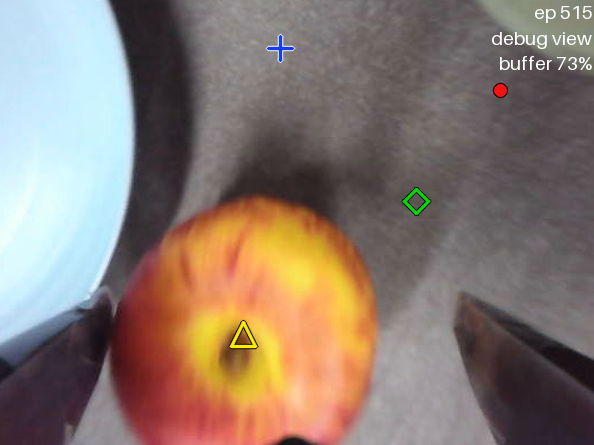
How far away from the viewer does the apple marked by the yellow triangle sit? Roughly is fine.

Around 12 cm.

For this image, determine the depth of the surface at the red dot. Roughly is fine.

Looks like 17 cm.

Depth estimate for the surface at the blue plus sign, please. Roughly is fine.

The surface at the blue plus sign sits about 17 cm away.

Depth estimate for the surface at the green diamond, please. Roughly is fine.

Around 18 cm.

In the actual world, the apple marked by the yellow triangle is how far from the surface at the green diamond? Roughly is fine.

Approximately 9 cm.

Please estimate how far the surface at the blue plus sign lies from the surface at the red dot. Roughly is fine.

Around 8 cm.

